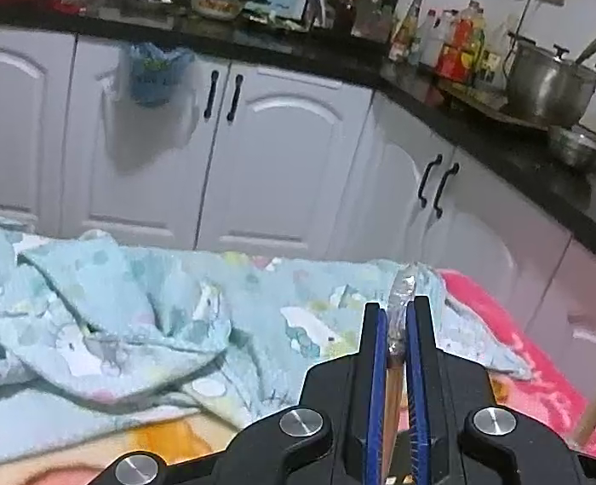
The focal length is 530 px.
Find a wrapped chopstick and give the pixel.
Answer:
(393, 406)

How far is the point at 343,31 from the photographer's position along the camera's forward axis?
5.644ft

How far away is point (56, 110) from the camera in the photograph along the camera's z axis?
1230 mm

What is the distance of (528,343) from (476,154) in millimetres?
426

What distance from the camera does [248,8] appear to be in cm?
161.3

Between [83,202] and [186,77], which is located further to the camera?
[83,202]

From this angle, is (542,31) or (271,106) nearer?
(271,106)

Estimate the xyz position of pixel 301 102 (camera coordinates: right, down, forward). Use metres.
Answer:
(0.005, -0.374, 1.380)

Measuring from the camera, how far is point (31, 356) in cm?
40.4

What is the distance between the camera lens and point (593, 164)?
890mm

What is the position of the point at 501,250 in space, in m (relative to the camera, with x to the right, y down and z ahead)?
(0.362, 0.017, 0.893)

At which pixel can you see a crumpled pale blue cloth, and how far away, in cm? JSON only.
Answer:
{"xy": [48, 320], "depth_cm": 44.9}

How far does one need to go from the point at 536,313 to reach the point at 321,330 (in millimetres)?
435

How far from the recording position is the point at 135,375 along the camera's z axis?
1.417 ft

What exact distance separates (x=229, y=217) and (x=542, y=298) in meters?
0.96

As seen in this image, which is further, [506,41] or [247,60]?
[506,41]

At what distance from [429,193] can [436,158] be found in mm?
81

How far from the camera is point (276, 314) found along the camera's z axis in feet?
1.81

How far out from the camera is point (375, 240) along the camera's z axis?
1362 mm
